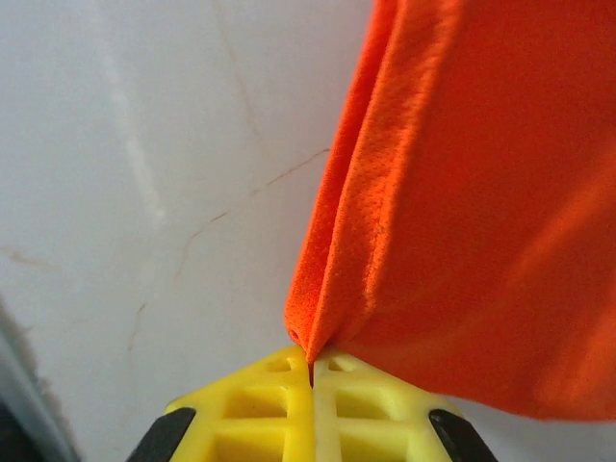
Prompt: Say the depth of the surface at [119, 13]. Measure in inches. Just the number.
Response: 3.5

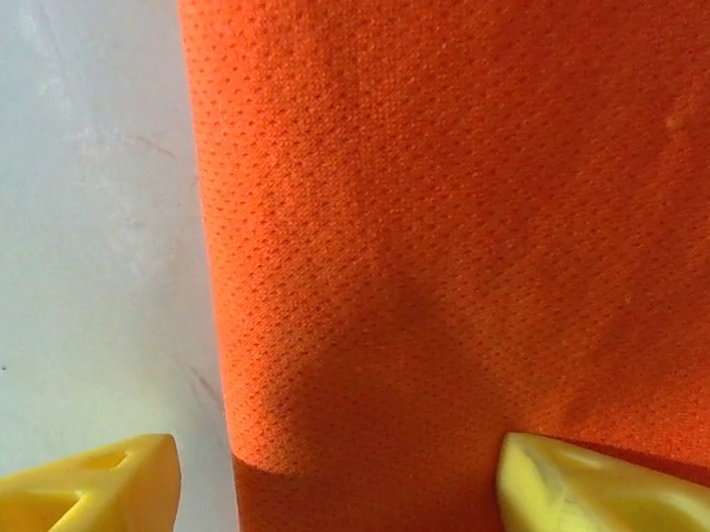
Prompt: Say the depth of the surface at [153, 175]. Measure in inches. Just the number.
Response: 3.3

